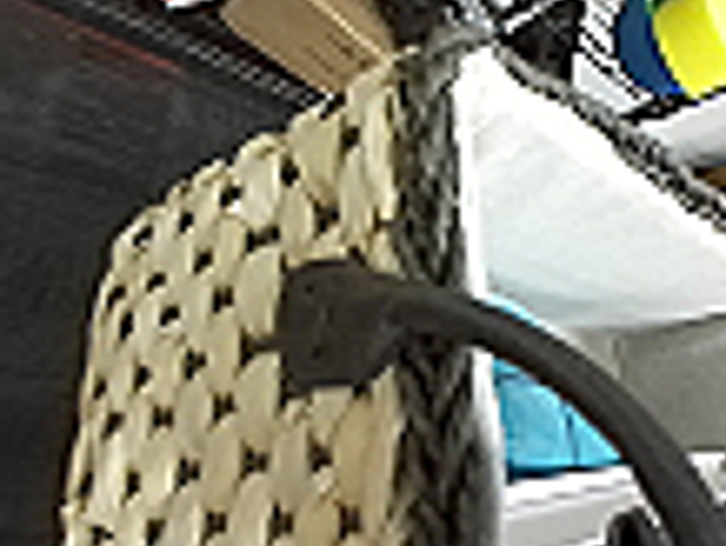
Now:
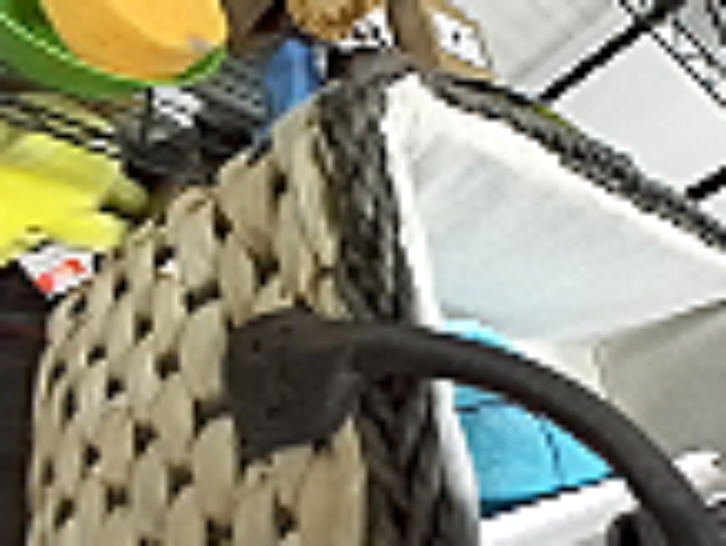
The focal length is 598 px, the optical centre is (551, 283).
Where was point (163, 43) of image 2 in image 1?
out of view
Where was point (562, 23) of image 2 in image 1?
out of view
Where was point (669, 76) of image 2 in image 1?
out of view
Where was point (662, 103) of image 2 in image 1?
out of view
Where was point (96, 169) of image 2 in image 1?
out of view
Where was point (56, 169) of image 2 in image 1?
out of view
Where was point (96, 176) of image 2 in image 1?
out of view
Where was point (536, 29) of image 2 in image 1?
out of view
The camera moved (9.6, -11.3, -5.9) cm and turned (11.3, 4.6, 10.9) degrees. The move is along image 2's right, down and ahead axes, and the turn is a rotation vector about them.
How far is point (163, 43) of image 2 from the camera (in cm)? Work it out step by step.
Same point in image 1: out of view, so can't triangulate
Estimated depth ≈ 47.9 cm
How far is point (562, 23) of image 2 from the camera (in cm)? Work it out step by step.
Same point in image 1: out of view, so can't triangulate
Estimated depth ≈ 101.9 cm
